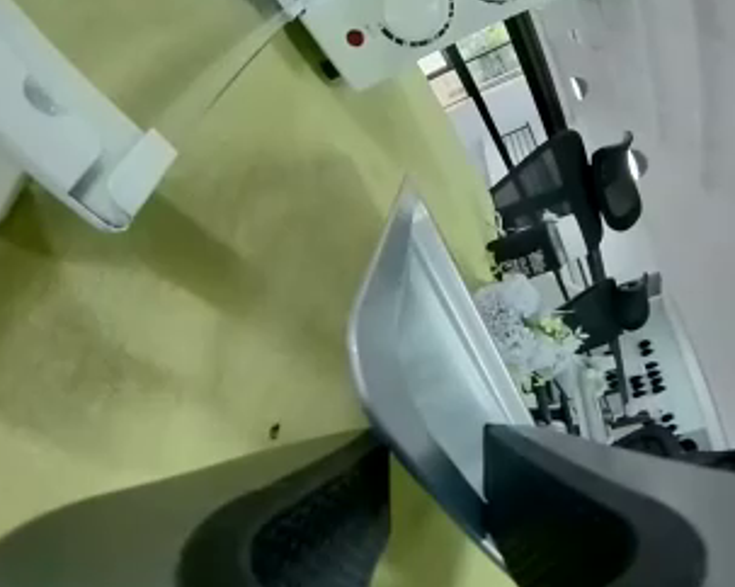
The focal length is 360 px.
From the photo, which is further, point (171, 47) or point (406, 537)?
point (406, 537)

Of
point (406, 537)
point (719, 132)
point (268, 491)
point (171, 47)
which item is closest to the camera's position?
point (268, 491)

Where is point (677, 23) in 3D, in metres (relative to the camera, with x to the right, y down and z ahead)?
(3.548, -3.135, 2.644)

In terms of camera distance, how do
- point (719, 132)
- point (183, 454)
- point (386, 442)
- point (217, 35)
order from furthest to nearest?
point (719, 132)
point (217, 35)
point (183, 454)
point (386, 442)

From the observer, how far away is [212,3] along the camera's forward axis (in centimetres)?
17.3

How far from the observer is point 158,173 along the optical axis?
0.08 metres

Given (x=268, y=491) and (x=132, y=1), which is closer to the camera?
(x=268, y=491)

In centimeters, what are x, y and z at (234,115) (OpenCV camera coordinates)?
(-7.2, -9.1, 17.7)

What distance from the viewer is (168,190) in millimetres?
138

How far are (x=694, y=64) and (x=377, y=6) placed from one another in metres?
5.26

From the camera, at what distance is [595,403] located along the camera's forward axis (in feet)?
6.36

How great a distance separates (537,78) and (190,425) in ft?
3.80

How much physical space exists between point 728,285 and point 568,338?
579.1 cm

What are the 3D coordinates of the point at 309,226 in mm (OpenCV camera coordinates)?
(-34, -38, 210)

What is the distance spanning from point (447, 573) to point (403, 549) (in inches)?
2.37

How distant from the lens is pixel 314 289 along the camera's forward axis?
0.20m

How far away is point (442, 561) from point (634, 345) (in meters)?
6.85

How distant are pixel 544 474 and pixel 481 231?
21.91 inches

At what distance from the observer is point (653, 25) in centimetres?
304.8

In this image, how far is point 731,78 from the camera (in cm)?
237.8

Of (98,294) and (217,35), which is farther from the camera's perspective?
(217,35)

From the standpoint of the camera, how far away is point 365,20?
0.21 metres

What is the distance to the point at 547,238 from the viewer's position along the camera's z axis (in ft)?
1.71
